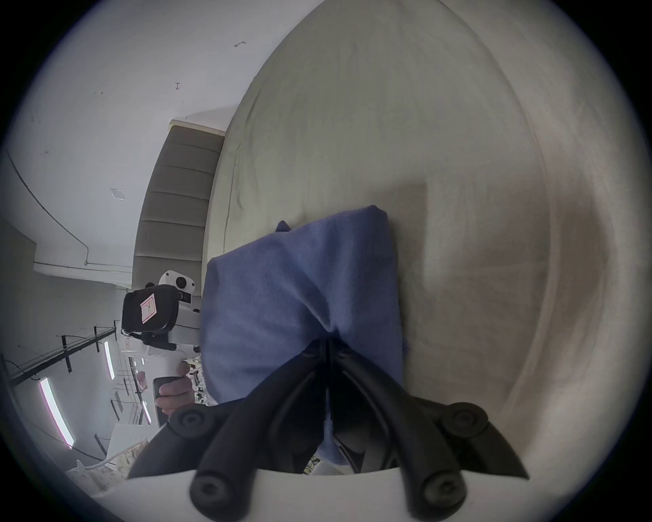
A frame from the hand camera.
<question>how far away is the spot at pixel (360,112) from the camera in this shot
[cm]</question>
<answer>11.3 centimeters.</answer>
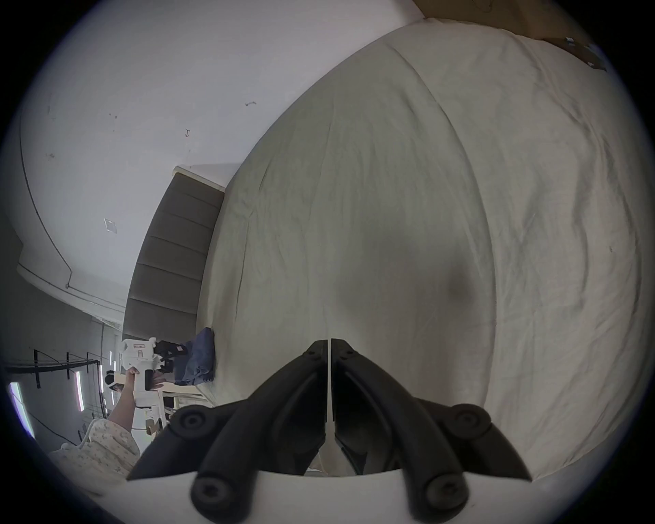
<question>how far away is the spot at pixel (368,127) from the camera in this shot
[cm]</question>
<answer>26.8 centimeters.</answer>
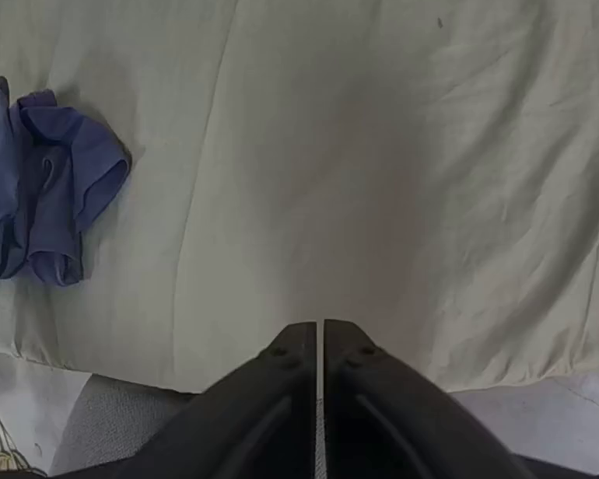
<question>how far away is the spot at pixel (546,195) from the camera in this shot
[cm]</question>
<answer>18.5 centimeters.</answer>
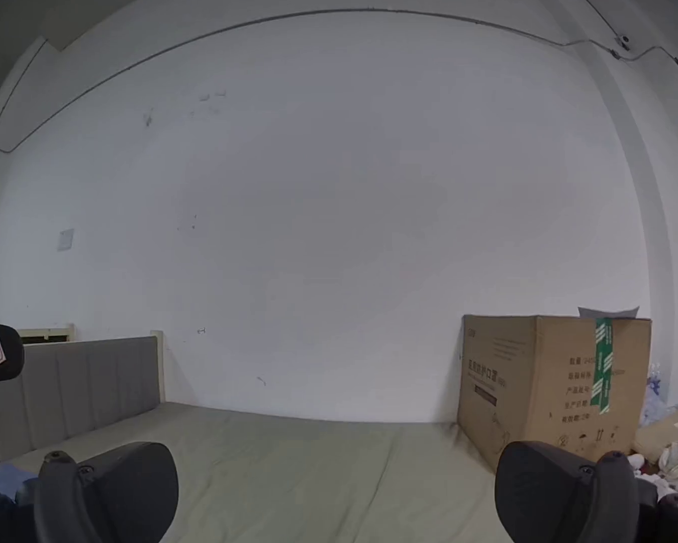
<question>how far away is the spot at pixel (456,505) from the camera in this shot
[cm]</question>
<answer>50.7 centimeters.</answer>
